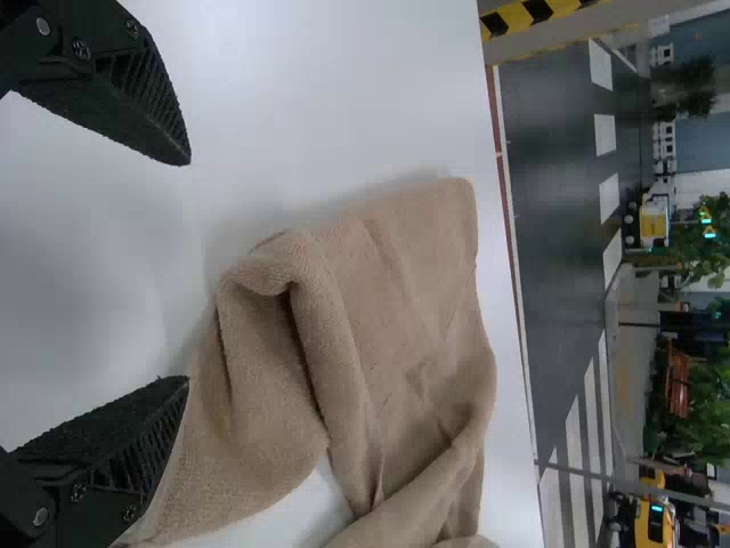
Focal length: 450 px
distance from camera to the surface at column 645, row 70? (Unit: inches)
423.6 in from the camera.
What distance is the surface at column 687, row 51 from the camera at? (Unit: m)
Depth: 10.965 m.
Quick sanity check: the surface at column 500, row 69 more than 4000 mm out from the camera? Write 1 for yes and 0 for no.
0
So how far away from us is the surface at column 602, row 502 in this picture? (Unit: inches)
Depth: 230.9 in.
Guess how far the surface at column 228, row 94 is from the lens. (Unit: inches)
Maybe 10.0 in.
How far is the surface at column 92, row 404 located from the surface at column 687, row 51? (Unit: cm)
Around 1453.7 cm, point to point.
